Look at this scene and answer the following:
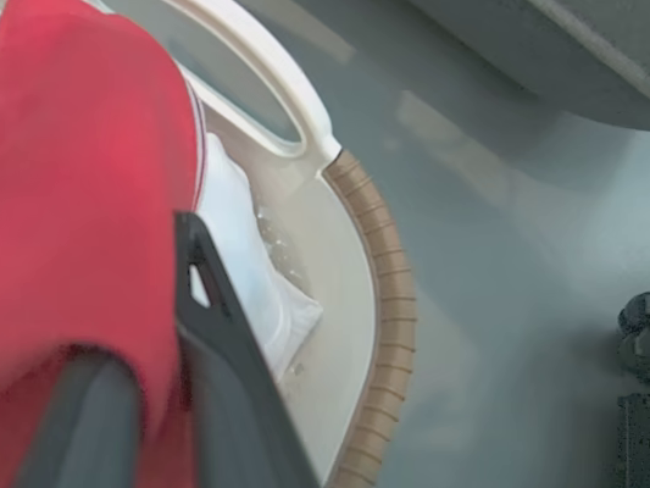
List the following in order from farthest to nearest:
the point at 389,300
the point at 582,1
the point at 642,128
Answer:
the point at 642,128
the point at 582,1
the point at 389,300

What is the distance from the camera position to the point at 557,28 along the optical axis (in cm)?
33.3

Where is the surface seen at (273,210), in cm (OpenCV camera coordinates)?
(-1.8, -1.3, 22.6)

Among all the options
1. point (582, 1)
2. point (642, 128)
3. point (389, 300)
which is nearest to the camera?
point (389, 300)

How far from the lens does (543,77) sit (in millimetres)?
382

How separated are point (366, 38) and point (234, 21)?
0.27 metres

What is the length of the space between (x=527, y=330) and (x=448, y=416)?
8.4 centimetres

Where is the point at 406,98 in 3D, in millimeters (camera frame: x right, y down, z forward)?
(55, -101, 433)

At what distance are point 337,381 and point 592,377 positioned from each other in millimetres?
298

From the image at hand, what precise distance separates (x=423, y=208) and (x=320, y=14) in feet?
0.49

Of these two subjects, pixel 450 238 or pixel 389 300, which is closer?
pixel 389 300

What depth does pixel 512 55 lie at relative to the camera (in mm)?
377

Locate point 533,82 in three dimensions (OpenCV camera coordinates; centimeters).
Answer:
(12.1, -9.8, 39.4)

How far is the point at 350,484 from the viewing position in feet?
0.59

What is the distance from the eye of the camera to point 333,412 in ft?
0.66

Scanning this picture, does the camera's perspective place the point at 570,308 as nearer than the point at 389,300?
No

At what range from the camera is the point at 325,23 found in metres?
0.41

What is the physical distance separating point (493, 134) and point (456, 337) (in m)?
0.15

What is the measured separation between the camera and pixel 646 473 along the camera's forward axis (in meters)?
0.37

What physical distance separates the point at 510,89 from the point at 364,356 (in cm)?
33.5

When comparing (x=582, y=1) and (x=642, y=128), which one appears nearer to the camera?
(x=582, y=1)

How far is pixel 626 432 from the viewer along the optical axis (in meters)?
0.40

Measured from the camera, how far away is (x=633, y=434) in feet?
1.28
